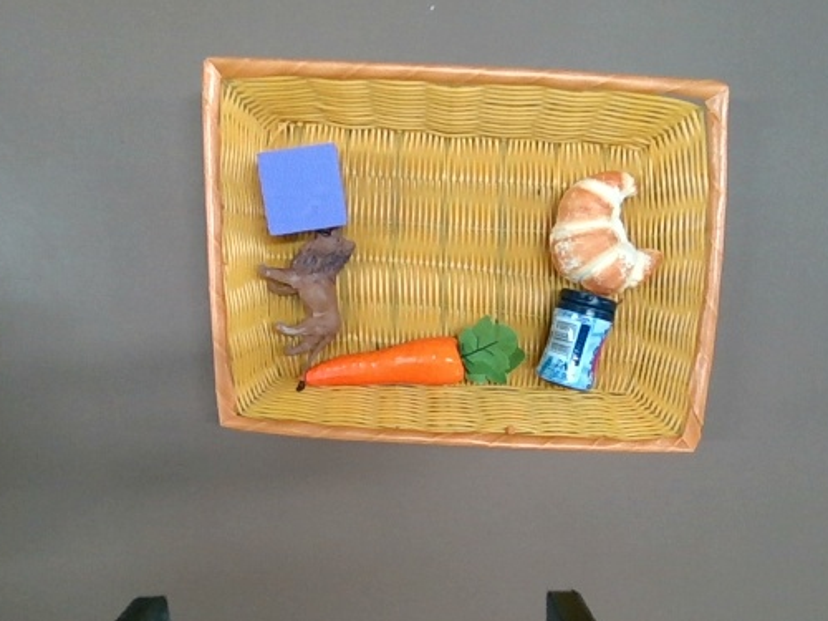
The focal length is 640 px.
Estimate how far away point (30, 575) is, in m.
0.60
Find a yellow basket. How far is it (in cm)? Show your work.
Pixel: (459, 156)
Edges: (208, 245), (721, 266)
Span in the image = sqrt((721 - 208)**2 + (266 - 245)**2) = 513 px
Real span ~ 39.3 cm
Depth = focal length * real span / span in the image = 640 * 39.3 / 513 = 49.0 cm
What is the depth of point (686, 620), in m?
0.60
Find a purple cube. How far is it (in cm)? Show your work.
Pixel: (302, 181)
Edges: (296, 148), (308, 230)
Span in the image = sqrt((308 - 296)**2 + (230 - 148)**2) = 83 px
Real span ~ 6.0 cm
Depth = focal length * real span / span in the image = 640 * 6.0 / 83 = 46.3 cm
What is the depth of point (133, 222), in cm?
55.1
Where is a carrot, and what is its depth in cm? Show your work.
Pixel: (486, 351)
Edges: (318, 362), (518, 348)
Span in the image = sqrt((518 - 318)**2 + (362 - 348)**2) = 200 px
Real span ~ 17.1 cm
Depth = focal length * real span / span in the image = 640 * 17.1 / 200 = 54.7 cm
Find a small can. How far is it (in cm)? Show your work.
Pixel: (585, 317)
Edges: (561, 385), (590, 294)
Span in the image = sqrt((590 - 561)**2 + (385 - 294)**2) = 96 px
Real span ~ 7.8 cm
Depth = focal length * real span / span in the image = 640 * 7.8 / 96 = 52.0 cm
